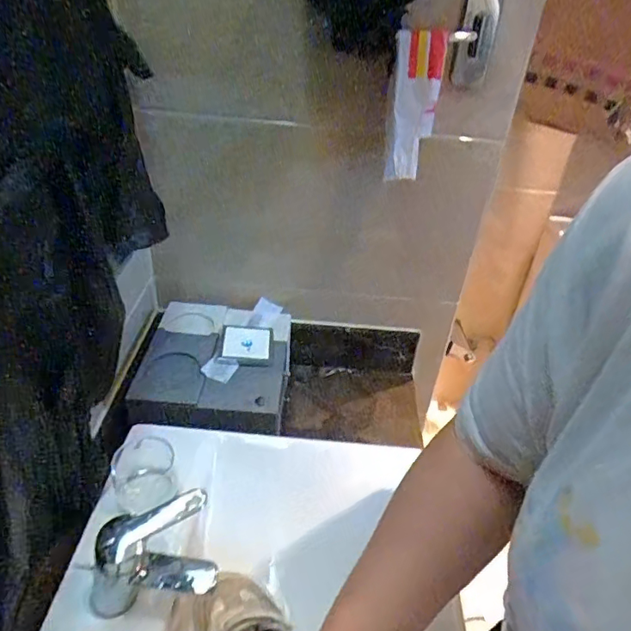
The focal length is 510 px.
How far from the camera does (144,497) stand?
0.631 meters

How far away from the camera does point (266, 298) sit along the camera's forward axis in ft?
3.261

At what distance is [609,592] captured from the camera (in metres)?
0.226

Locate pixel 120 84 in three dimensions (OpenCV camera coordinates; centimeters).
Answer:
(-12.8, -15.2, 33.7)

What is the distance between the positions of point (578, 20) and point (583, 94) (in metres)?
0.150

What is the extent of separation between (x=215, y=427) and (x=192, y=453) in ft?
0.211

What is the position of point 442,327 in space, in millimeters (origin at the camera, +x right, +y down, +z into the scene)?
(261, 24, 1053)

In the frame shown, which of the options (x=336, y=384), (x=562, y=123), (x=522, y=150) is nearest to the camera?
(x=336, y=384)

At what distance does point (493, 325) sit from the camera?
1732mm

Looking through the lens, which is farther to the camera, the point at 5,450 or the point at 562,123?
the point at 562,123

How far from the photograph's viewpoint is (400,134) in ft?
2.256

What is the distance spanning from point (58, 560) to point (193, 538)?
0.505 ft

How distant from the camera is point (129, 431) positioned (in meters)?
0.714

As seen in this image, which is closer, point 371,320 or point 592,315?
point 592,315

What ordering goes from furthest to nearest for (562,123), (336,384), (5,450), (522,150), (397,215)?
(522,150)
(562,123)
(336,384)
(397,215)
(5,450)

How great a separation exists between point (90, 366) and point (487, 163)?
0.651m

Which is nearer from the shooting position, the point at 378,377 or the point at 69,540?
the point at 69,540

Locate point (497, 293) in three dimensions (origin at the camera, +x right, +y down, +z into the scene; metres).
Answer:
(0.592, -0.071, 1.666)

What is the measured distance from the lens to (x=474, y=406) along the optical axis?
413 millimetres

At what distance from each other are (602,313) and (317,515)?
53.3cm

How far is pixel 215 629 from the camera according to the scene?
57.7 cm

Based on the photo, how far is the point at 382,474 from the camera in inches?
28.43

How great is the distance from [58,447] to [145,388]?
0.647ft
